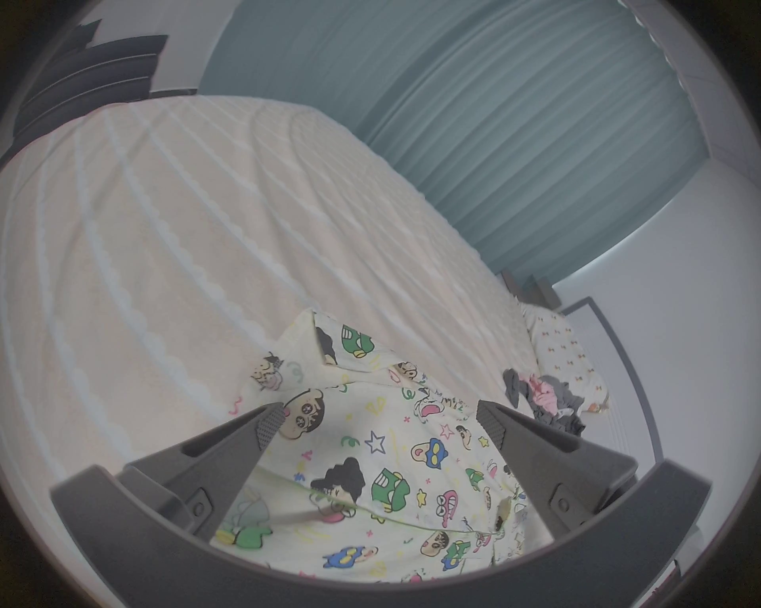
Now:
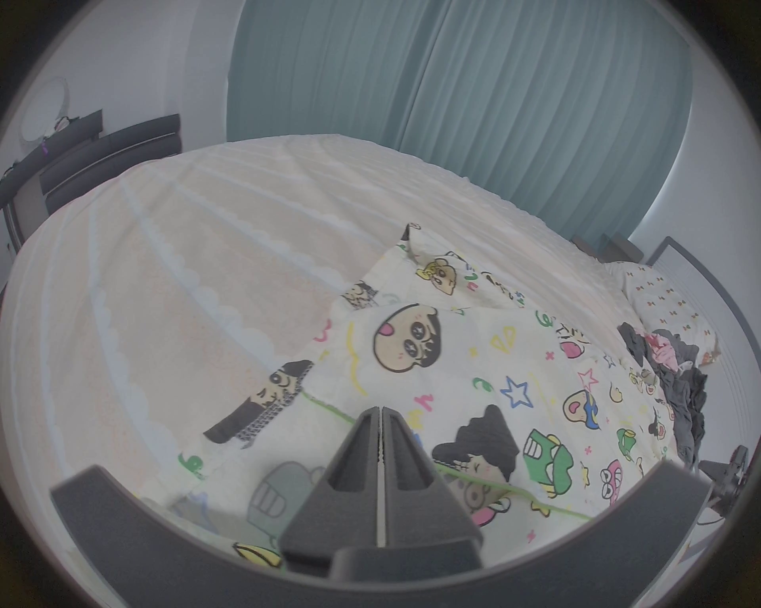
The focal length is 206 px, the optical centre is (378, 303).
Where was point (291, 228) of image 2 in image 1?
[227, 267]
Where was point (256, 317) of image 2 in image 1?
[197, 369]
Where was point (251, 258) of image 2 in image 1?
[190, 305]
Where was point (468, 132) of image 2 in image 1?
[443, 150]
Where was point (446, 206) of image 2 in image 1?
[384, 238]
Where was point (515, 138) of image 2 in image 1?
[484, 170]
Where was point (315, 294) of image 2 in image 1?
[241, 350]
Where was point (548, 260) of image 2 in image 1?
[459, 308]
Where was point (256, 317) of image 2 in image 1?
[197, 370]
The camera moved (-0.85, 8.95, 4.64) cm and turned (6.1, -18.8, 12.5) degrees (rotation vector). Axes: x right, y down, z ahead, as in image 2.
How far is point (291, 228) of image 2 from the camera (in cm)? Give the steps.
Match in image 1: (227, 267)
Lens distortion: too large to triangulate
Estimated depth: about 19.4 cm
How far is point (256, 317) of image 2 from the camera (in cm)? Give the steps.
Match in image 1: (197, 370)
Lens distortion: too large to triangulate
Estimated depth: about 11.9 cm
